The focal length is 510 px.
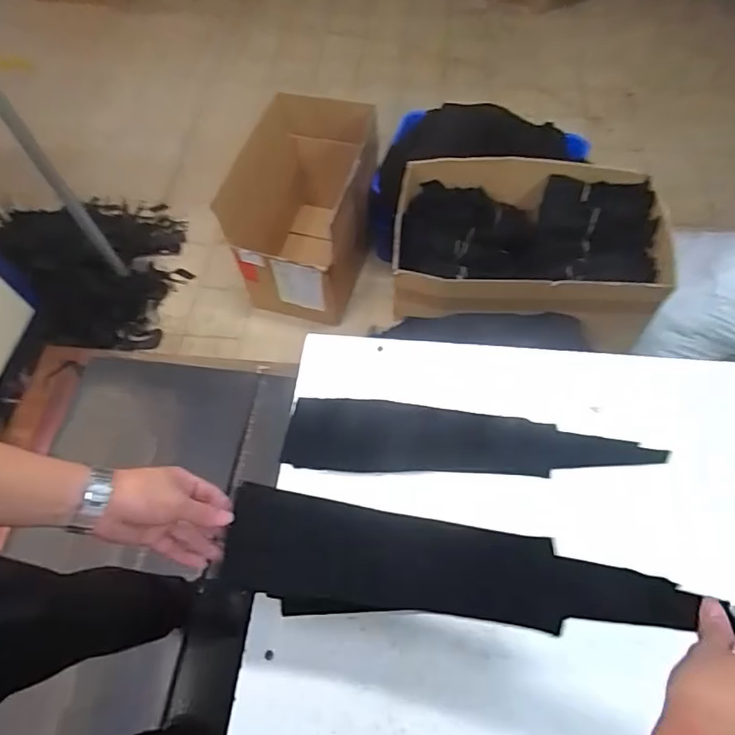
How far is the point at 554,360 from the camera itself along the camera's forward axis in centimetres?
73.2

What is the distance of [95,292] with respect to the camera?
5.922 ft

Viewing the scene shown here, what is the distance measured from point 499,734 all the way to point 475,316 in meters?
0.832

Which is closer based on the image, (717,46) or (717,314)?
(717,314)

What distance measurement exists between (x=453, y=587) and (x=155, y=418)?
1.162 meters

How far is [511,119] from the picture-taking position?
1548 mm

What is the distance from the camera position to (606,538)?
25.07 inches

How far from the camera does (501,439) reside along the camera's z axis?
0.693 meters

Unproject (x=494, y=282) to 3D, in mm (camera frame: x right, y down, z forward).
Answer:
(271, -181, 1095)

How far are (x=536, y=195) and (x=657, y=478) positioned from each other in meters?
0.866

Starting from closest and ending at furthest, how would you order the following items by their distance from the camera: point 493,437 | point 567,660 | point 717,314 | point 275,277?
point 567,660 < point 493,437 < point 717,314 < point 275,277

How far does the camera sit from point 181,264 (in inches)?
76.32

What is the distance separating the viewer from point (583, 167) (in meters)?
1.200

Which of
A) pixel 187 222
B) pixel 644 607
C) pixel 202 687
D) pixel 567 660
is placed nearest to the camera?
pixel 644 607

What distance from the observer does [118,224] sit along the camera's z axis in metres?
2.124

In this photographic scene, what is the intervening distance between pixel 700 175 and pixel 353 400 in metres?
1.651

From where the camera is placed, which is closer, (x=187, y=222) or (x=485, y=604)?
(x=485, y=604)

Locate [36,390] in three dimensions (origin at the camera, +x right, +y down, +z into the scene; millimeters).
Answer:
(-998, 68, 1546)

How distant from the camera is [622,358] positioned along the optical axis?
2.376ft

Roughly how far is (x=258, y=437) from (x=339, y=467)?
0.789 meters

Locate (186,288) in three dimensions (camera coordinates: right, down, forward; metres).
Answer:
(-0.661, -0.288, 1.878)

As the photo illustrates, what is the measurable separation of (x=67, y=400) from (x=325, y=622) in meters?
1.200

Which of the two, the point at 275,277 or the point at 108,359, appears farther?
the point at 275,277
